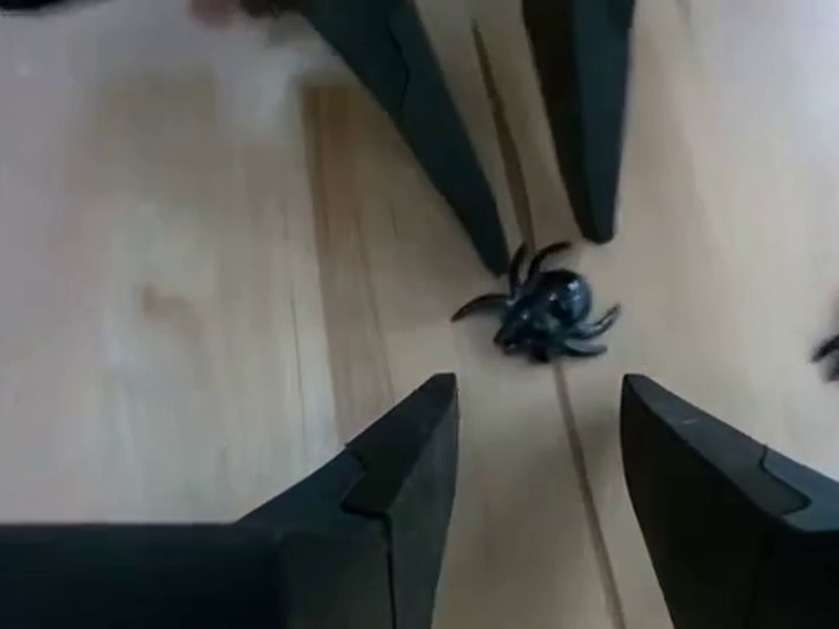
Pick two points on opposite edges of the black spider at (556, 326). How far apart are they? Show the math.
Physical size ≈ 2.2 cm
Edges: (509, 280), (587, 356)
Size in pixels = √((587 − 509)² + (356 − 280)²) = 109 px
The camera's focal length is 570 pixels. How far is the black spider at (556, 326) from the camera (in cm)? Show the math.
Depth = focal length × physical size / size in pixels = 570 × 2.2 / 109 = 11.5 cm
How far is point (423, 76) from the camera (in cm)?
9.7
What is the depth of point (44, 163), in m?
0.123
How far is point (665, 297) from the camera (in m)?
0.121
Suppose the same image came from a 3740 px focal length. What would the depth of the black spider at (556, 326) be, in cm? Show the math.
Depth = focal length × physical size / size in pixels = 3740 × 2.2 / 109 = 75.5 cm
